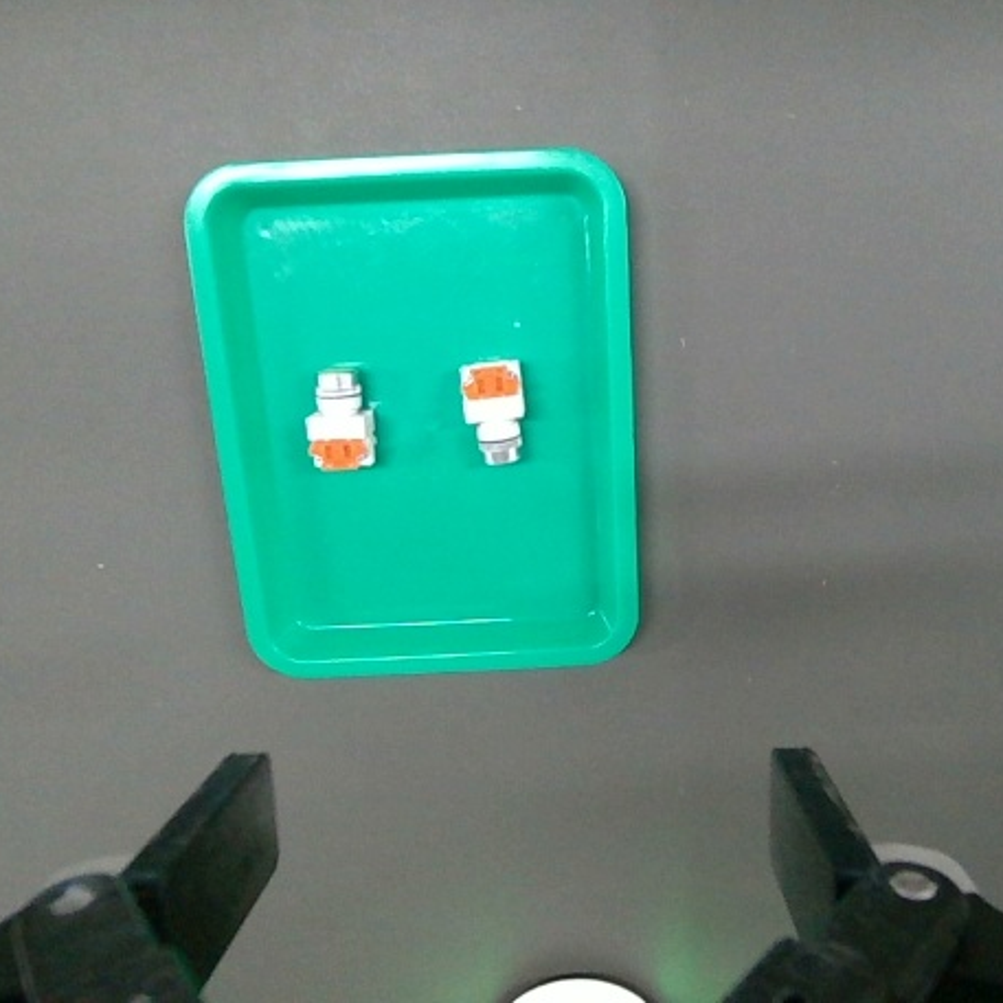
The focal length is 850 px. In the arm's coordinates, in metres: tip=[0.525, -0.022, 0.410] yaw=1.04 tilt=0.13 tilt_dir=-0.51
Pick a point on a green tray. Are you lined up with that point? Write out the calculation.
Green tray: pixel (400, 268)
Where the gripper would land: (561, 443)
Error right in the image: about -0.099 m
Error up in the image: about 0.116 m
Image right, in the arm's axes = (cos(yaw), sin(yaw)) = (cos(1.04), sin(1.04)) = (0.506, 0.862)
Image up, in the arm's axes = (-sin(yaw), cos(yaw)) = (-0.862, 0.506)
Move = error right * image right + error up * image up = -0.099 * (0.506, 0.862) + 0.116 * (-0.862, 0.506) = (-0.150, -0.027) m
Target = tip + move = (0.525, -0.022) + (-0.150, -0.027) = (0.375, -0.049) m
Distance to move = sqrt((-0.150)^2 + (-0.027)^2) = 0.152 m
Lined up (within 0.02 m)? 0.152 >= 0.02, so no
